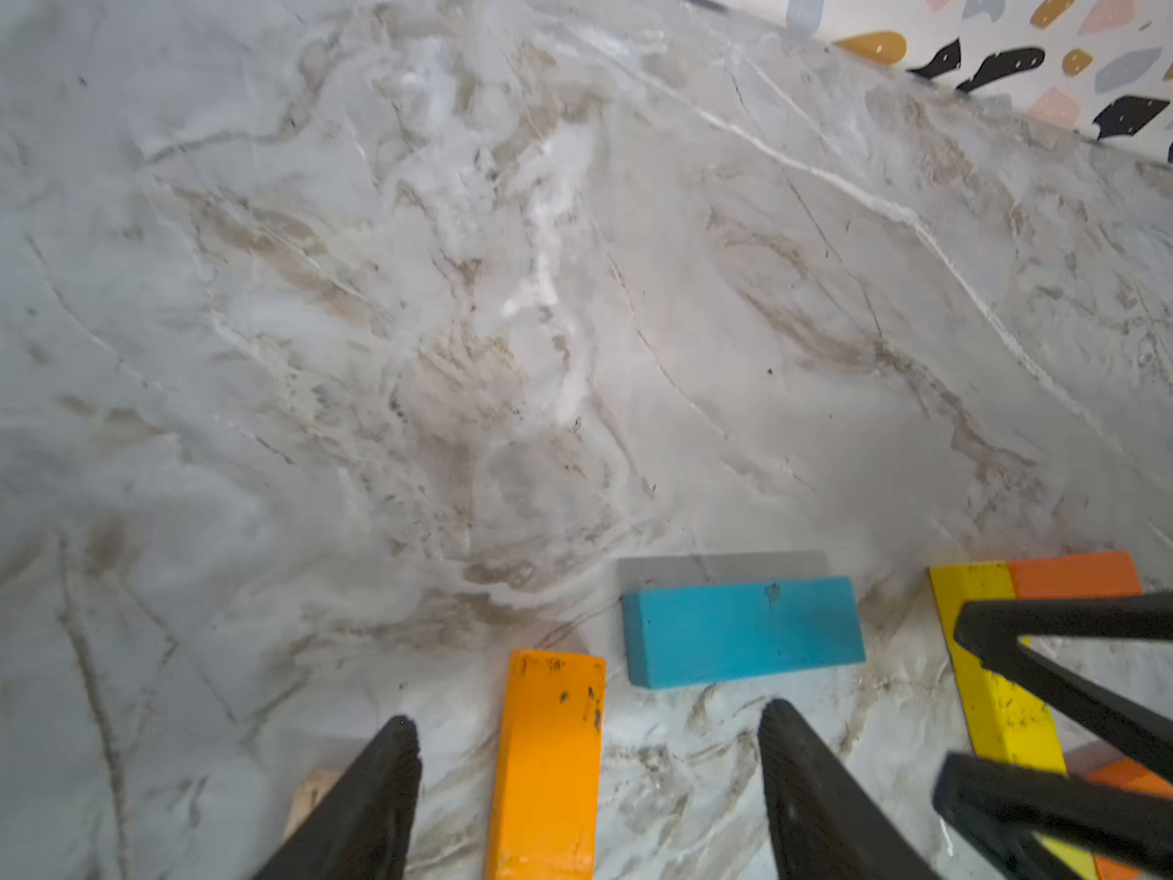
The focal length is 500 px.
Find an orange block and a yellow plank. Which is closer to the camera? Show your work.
Orange block: pixel (553, 713), depth ≈ 14.6 cm
Yellow plank: pixel (1007, 716), depth ≈ 19.5 cm
Compare the depths: 14.6 < 19.5
Answer: orange block
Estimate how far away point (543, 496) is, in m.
0.178
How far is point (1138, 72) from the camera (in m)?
0.383
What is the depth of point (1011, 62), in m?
0.370
